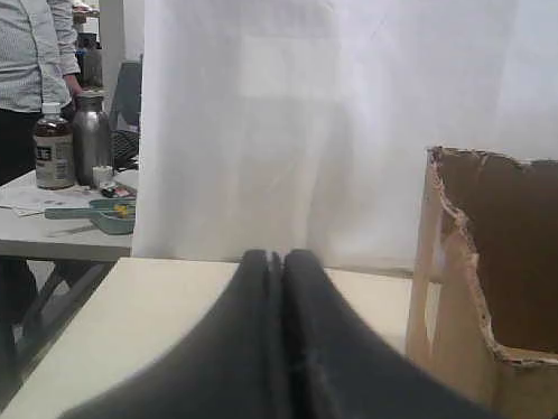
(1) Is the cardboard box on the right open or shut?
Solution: Open
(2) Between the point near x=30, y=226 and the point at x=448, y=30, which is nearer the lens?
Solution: The point at x=448, y=30
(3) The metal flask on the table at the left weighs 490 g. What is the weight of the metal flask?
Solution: The metal flask weighs 490 g.
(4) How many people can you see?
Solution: One
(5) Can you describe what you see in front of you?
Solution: Your dark gripper points over a pale, empty tabletop, with a worn, open cardboard box on the right and a white sheet hanging behind. On the left, a grey table holds a brown bottle, a metal flask, some papers and a green tray. A person in a striped shirt stands behind that table, with their head out of view.
